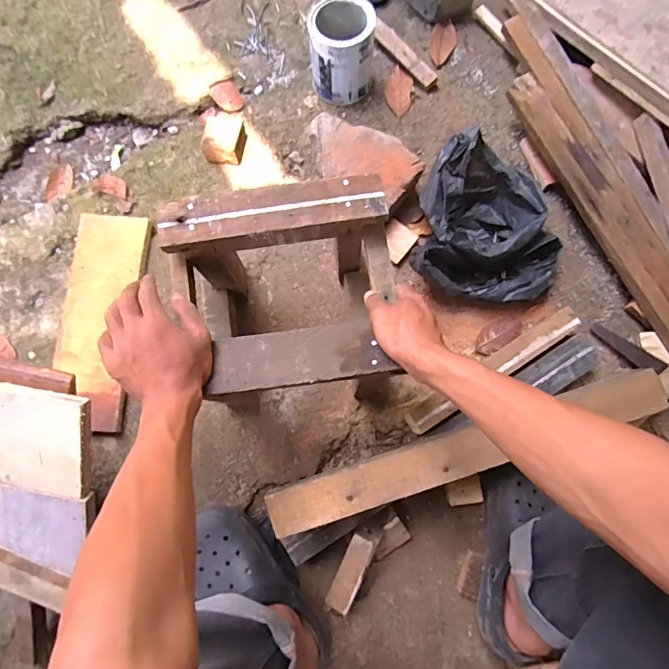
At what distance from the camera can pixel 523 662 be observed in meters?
0.581

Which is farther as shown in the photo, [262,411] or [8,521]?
[262,411]

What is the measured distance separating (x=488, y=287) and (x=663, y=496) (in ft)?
1.520

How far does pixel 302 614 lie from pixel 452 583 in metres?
0.234

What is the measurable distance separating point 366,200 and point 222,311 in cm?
28.6

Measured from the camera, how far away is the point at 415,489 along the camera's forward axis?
0.572 meters

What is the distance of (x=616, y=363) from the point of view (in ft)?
2.428

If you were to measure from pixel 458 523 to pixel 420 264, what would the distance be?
1.324 feet

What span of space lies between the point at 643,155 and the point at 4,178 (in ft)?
3.737

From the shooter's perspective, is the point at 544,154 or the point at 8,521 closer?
the point at 8,521

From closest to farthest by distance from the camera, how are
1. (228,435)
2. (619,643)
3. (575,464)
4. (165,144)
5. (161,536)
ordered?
(161,536) < (575,464) < (619,643) < (228,435) < (165,144)

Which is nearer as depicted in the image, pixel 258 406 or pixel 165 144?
pixel 258 406

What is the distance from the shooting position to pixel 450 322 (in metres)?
0.759

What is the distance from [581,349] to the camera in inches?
27.37

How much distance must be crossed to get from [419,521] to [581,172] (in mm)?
625

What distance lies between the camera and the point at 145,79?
2.766ft

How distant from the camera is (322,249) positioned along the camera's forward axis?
77.3cm

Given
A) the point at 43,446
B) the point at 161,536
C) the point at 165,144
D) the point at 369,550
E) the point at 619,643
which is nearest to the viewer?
the point at 161,536

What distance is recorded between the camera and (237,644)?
453 millimetres

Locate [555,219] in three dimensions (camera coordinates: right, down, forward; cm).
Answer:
(38.7, -20.0, 78.5)

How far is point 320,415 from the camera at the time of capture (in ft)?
2.359

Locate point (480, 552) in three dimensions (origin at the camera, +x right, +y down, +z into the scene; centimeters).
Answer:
(21.8, 32.6, 67.0)

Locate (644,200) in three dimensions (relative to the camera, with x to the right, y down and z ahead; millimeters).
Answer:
(522, -225, 756)
